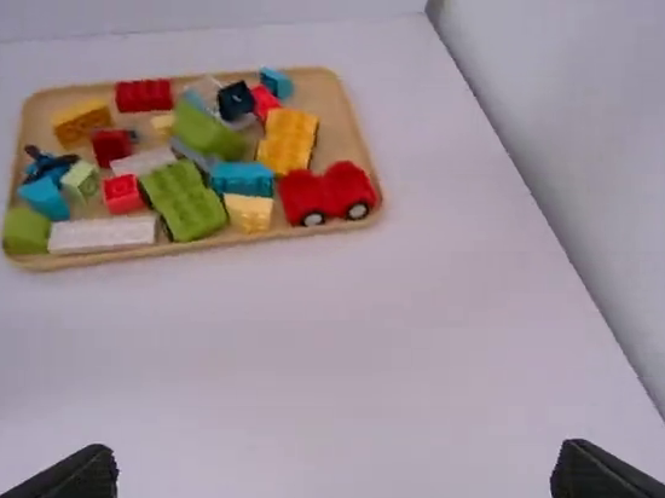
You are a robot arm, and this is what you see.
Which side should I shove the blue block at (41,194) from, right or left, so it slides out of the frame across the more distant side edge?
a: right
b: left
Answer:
b
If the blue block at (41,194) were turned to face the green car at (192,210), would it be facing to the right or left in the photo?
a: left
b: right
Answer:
b
